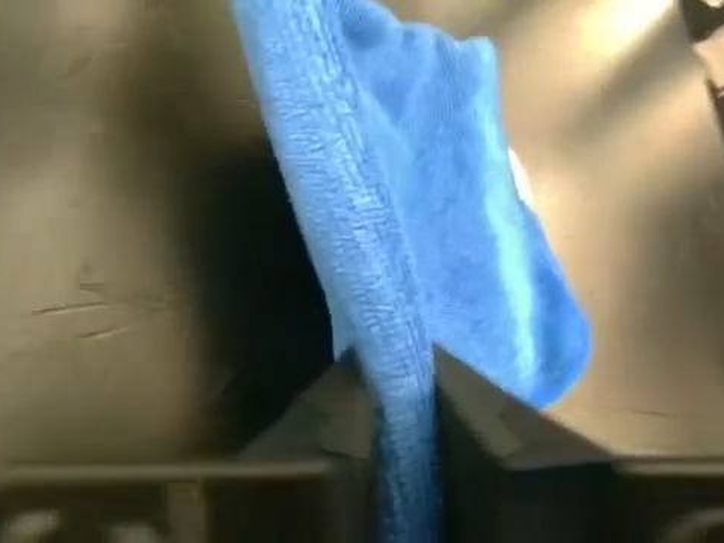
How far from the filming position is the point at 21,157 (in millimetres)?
117

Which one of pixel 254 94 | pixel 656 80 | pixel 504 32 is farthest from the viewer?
pixel 656 80

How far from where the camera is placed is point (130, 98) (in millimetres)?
136

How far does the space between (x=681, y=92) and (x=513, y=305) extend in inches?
10.51

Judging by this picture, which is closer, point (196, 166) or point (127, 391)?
point (127, 391)

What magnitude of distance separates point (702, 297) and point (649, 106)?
0.12 meters

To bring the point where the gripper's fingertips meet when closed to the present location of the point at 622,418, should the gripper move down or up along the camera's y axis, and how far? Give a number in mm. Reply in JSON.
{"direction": "down", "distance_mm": 38}

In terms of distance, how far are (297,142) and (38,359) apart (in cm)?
7.5

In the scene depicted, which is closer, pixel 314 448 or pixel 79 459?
pixel 314 448

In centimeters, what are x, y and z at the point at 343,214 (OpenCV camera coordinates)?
(-0.4, -1.0, 9.0)

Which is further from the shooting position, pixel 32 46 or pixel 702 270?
pixel 702 270

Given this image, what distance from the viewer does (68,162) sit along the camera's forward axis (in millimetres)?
122

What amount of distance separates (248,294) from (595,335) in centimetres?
14.6

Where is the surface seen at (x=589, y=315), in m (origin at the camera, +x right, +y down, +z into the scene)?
(0.094, 0.019, 0.204)

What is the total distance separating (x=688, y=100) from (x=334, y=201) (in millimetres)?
351

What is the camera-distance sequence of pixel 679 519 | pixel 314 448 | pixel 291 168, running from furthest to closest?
pixel 291 168 > pixel 314 448 > pixel 679 519

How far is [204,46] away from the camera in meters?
0.15

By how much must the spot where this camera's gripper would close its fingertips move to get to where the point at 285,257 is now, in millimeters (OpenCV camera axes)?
(-30, -25, 35)

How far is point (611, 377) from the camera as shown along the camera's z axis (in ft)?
0.65

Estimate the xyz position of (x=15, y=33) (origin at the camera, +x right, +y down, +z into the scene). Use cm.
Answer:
(-9.2, -6.3, 12.6)

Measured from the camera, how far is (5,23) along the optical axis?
0.13 meters

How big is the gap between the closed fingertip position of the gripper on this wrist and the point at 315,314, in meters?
0.04

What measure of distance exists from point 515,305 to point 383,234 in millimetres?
92

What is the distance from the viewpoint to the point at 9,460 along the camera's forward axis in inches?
3.81

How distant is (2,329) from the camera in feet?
0.34

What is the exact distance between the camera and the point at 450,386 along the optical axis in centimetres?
8.0

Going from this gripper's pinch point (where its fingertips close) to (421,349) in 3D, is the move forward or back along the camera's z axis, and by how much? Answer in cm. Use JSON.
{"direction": "back", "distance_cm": 2.0}
